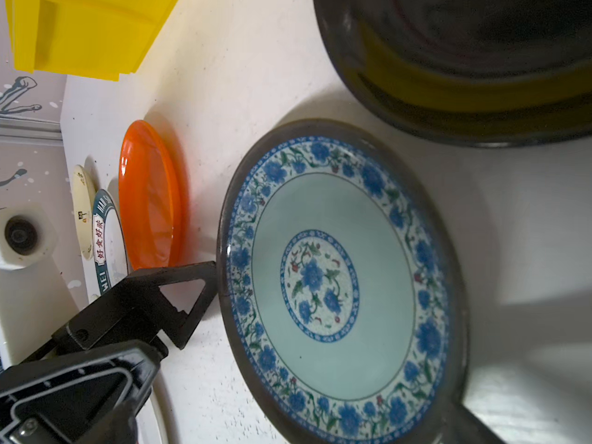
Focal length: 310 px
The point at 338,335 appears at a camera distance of 15.2 cm.
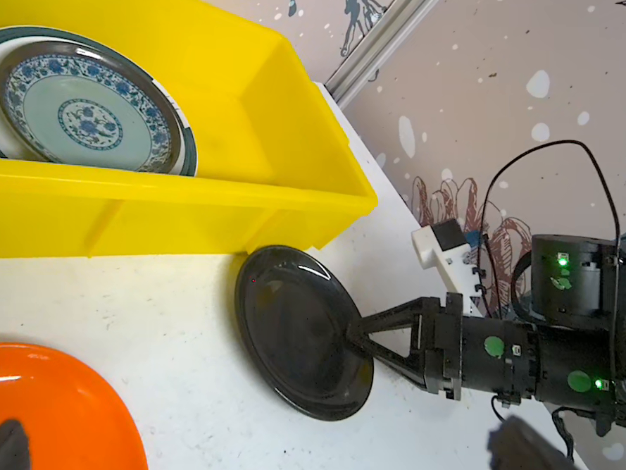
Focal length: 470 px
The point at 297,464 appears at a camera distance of 37.3 cm.
